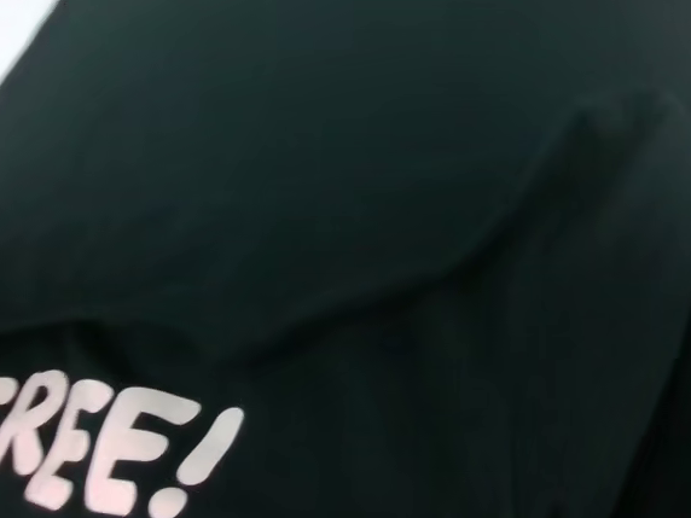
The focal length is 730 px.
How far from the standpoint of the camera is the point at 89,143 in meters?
0.47

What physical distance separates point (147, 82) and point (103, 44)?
90 millimetres

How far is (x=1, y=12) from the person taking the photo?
66.6cm

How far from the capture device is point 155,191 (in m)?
0.41

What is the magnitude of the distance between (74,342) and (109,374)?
1.41 inches

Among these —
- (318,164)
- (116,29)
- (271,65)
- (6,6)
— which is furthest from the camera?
(6,6)

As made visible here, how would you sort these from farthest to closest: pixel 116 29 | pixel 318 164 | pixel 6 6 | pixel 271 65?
pixel 6 6
pixel 116 29
pixel 271 65
pixel 318 164

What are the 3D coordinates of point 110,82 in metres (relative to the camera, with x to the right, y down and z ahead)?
(-0.159, -0.120, 0.504)

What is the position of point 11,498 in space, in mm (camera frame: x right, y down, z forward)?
(-145, 104, 323)

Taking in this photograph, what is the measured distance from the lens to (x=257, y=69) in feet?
1.43

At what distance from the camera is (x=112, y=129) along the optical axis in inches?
18.40

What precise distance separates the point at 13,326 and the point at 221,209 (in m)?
0.13

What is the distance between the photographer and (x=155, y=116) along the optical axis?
0.45 m

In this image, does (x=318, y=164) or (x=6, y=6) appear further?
(x=6, y=6)

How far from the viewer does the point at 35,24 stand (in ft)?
2.04

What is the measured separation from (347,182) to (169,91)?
0.581ft

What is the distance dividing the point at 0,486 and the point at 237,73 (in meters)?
0.26

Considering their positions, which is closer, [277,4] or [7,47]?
[277,4]

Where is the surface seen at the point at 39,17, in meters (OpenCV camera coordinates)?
(-0.253, -0.200, 0.617)

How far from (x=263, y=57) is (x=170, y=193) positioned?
0.10 meters

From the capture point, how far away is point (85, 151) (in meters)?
0.47

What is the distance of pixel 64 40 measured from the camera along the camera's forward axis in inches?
22.67

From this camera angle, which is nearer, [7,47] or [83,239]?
[83,239]
